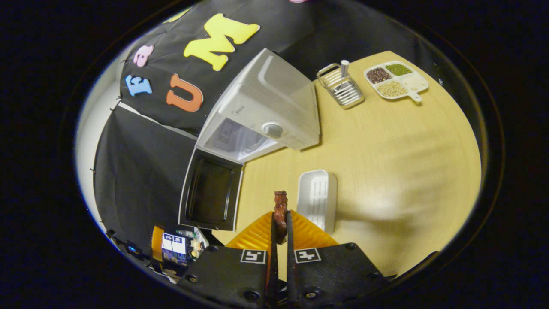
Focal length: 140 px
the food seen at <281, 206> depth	135 millimeters
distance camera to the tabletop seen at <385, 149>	208 millimeters
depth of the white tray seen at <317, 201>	278 millimeters
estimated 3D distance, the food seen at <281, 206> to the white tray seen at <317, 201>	174 millimeters
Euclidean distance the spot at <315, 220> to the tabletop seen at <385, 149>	221 millimeters
